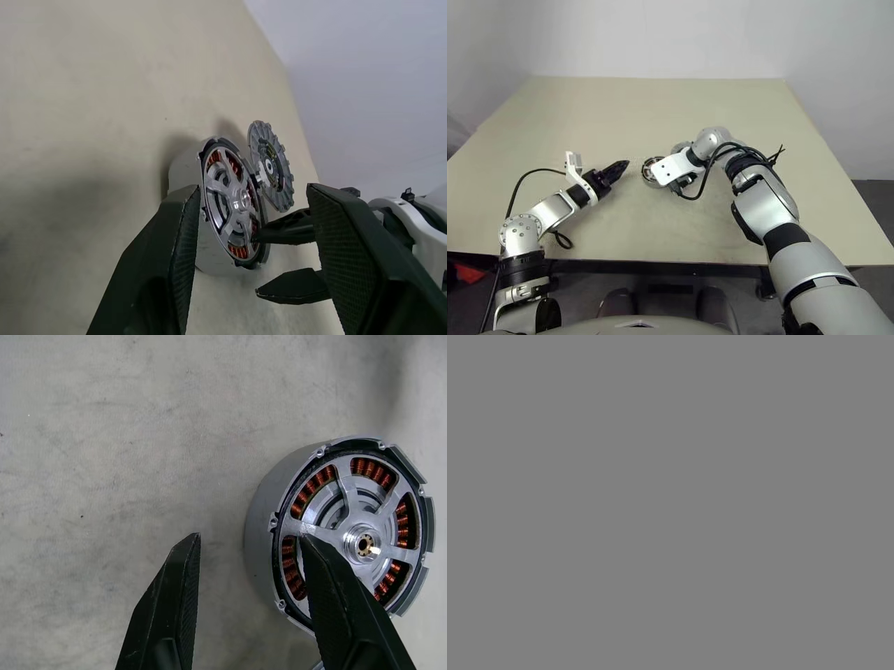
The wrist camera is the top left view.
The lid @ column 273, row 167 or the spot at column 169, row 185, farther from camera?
the lid @ column 273, row 167
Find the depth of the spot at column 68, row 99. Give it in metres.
0.121 m
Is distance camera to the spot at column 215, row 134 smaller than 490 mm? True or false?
true
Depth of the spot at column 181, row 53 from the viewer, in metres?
0.236 m
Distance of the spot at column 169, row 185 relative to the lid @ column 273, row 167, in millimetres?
126 mm
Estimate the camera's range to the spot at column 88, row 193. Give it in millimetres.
114 mm
